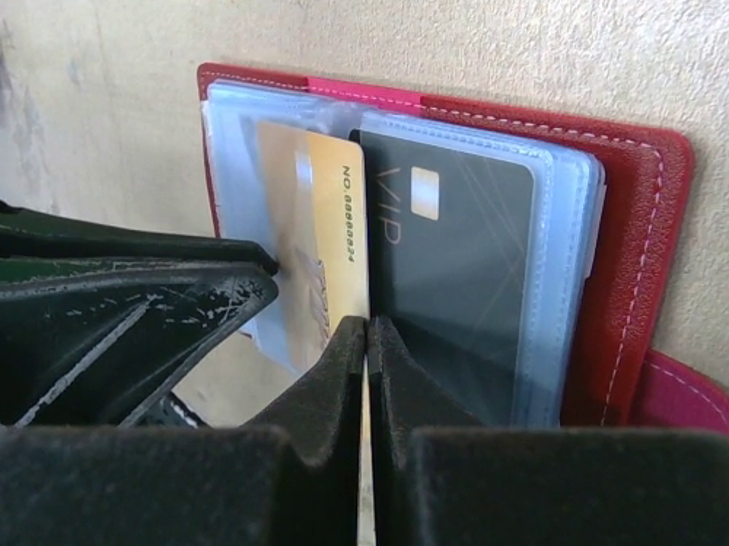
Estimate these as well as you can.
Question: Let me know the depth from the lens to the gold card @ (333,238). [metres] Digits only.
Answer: 0.151

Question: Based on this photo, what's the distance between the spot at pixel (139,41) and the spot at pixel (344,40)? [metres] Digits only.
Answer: 0.130

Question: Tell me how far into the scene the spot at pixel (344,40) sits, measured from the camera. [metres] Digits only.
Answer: 0.146

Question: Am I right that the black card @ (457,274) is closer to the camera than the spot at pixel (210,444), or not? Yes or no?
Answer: No

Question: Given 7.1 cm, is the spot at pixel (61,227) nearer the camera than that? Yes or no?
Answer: No

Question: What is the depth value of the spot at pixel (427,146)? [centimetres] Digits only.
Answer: 12.0

